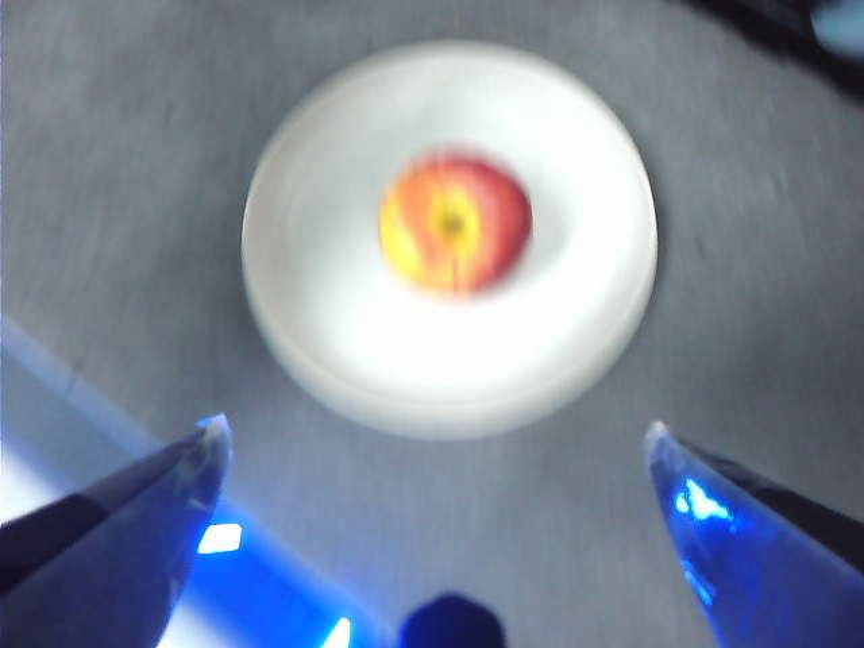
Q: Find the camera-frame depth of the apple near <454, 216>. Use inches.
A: About 10.1 in from the camera.
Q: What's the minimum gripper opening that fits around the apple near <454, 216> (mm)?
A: Somewhere near 62 mm.
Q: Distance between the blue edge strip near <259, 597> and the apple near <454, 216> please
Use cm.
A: roughly 20.3 cm
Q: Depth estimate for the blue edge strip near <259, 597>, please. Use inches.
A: Roughly 11.6 in from the viewpoint.
